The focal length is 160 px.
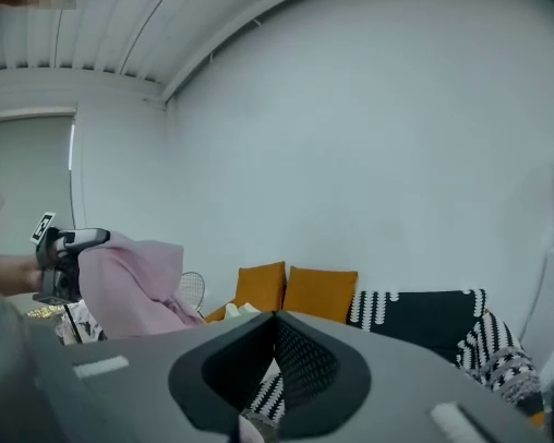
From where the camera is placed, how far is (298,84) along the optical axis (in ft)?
3.291

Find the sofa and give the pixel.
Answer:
[428,323]

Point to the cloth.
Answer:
(129, 284)

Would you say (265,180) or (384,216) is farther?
(265,180)

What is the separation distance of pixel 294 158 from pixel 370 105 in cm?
58.2

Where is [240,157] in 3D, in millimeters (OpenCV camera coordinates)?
(-310, -548, 1357)

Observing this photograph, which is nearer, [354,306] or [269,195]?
[354,306]

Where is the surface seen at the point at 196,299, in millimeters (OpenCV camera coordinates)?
(-908, 870, 1633)

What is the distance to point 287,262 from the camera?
1216 millimetres

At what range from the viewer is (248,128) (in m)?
1.284

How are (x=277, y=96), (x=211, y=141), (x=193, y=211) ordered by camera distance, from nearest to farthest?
(x=277, y=96) → (x=211, y=141) → (x=193, y=211)

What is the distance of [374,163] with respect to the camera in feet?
2.761

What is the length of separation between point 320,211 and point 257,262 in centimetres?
67.5

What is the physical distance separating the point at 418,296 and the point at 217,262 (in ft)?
5.673

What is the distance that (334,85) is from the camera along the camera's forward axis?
87.4cm

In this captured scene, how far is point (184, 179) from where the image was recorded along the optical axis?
1.816 m

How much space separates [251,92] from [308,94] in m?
0.548

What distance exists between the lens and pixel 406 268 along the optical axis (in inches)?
31.98

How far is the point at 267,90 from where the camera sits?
114.0 cm
